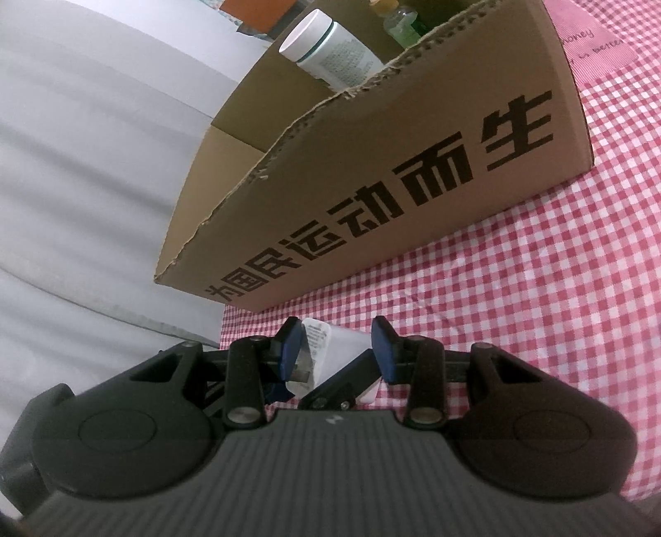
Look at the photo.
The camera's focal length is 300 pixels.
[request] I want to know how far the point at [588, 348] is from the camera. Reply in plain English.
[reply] Measured from the camera, the point at [588, 348] is 3.8 in away.
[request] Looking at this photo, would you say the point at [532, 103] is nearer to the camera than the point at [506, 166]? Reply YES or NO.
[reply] YES.
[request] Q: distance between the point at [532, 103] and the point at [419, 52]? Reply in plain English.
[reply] As the crow flies, the point at [532, 103] to the point at [419, 52] is 1.9 in.
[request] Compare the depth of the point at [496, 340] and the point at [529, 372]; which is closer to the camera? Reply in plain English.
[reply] Between the point at [496, 340] and the point at [529, 372], the one that comes first in depth is the point at [529, 372].
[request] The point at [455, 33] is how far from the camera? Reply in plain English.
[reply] In this image, the depth of the point at [455, 33] is roughly 2.7 in.
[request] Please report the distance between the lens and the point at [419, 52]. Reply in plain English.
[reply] The camera is separated from the point at [419, 52] by 3.0 in.
